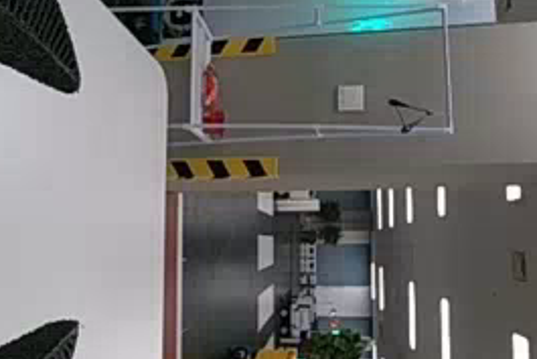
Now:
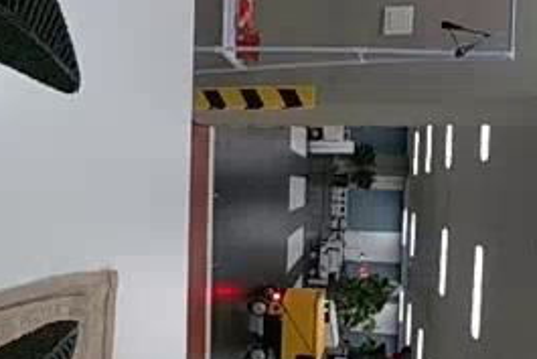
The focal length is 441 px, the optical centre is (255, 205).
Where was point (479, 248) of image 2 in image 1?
[444, 301]
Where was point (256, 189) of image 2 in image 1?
[225, 250]
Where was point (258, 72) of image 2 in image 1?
[225, 144]
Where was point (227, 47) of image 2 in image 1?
[195, 124]
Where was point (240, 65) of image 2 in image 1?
[207, 139]
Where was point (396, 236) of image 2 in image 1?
[365, 290]
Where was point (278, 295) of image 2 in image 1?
[249, 357]
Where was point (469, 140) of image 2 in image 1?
[427, 197]
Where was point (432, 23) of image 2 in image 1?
[381, 101]
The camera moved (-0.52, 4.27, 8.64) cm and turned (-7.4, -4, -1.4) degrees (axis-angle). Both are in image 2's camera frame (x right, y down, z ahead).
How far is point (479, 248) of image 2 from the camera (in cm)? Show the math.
In image 1: (444, 301)
Lens distortion: small
With the camera's turn undone = (444, 301) rotated by (7.4, 4, 1.4) degrees = (476, 250)
Parallax in x = 476 - 479 = -3 px, too small to triangulate
Estimated depth: about 606.4 cm
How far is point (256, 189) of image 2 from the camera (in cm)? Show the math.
In image 1: (225, 250)
Lens distortion: small
With the camera's turn undone = (225, 250) rotated by (7.4, 4, 1.4) degrees = (256, 192)
Parallax in y = 192 - 189 = 3 px, too small to triangulate
Estimated depth: about 469.8 cm
